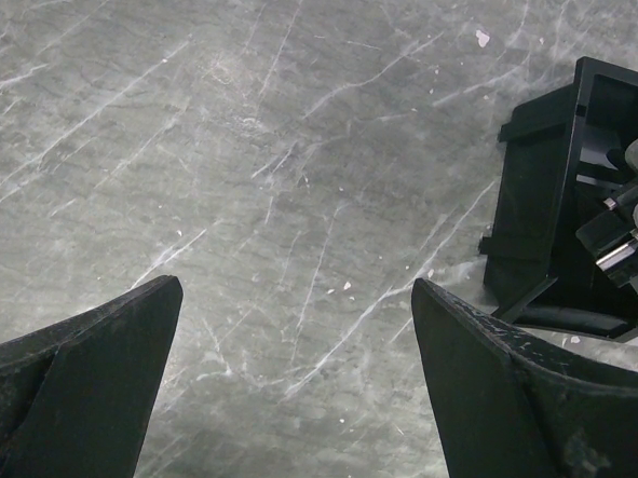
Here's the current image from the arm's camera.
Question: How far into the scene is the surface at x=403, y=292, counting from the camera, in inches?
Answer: 13 inches

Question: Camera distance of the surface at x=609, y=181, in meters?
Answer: 0.35 meters

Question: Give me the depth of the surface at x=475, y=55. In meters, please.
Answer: 0.33 meters

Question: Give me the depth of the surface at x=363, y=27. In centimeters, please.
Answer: 31 centimeters

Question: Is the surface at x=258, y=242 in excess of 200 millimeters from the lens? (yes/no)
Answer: Yes

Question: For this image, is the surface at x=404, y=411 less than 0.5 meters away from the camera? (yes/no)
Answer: Yes

